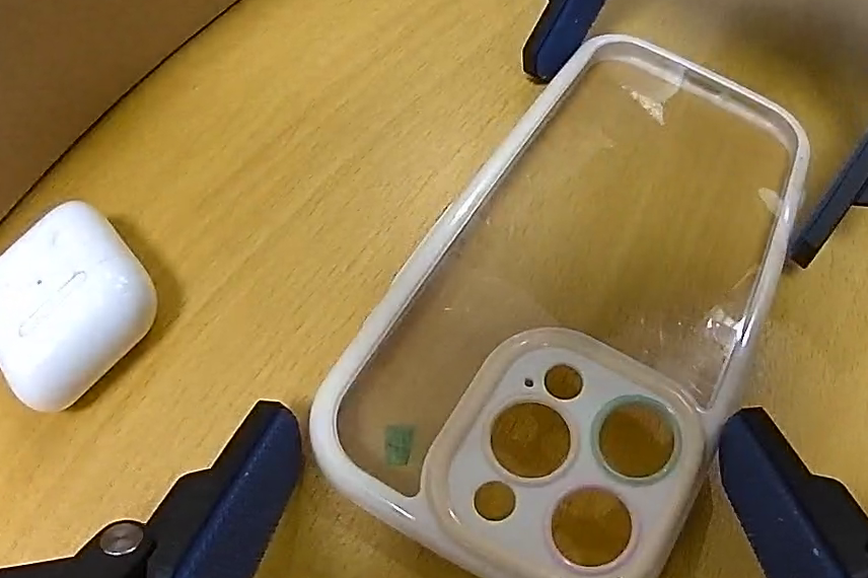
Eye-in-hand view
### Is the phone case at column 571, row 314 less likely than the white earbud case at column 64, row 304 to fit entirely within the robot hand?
Yes

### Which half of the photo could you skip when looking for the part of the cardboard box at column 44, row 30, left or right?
Right

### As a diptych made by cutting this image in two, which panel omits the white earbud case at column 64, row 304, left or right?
Right

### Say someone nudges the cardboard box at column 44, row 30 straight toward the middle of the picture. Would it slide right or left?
Right

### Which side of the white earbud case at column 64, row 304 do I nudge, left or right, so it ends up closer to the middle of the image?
Left

